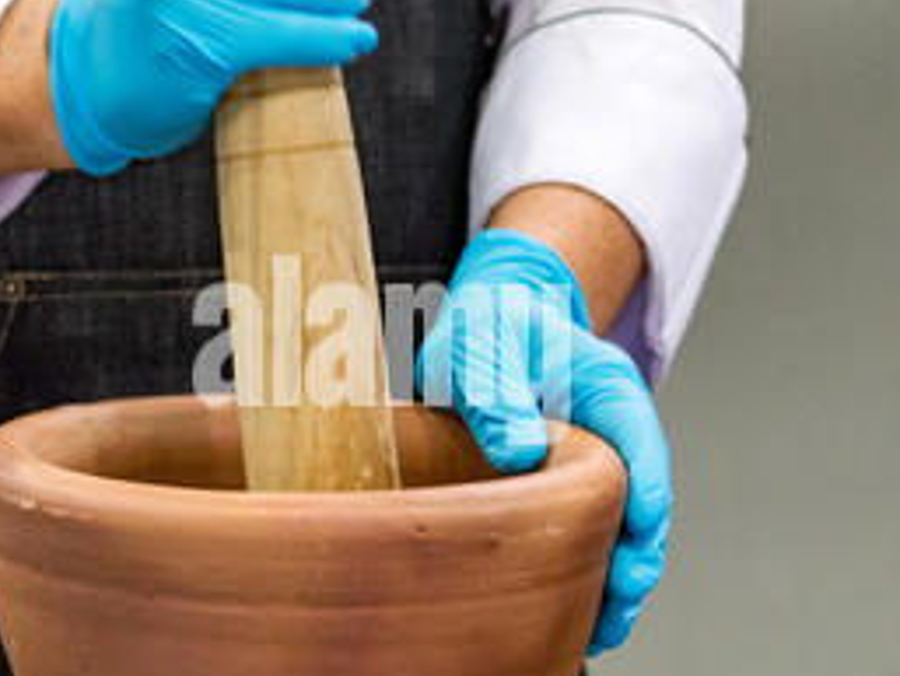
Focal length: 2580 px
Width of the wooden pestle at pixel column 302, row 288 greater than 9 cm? Nope.
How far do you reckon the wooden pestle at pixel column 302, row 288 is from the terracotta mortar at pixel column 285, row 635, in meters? Approx. 0.135 m.
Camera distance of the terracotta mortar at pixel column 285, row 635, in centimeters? Approx. 73.8 cm.
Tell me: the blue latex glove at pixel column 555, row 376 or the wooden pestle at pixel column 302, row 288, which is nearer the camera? The wooden pestle.
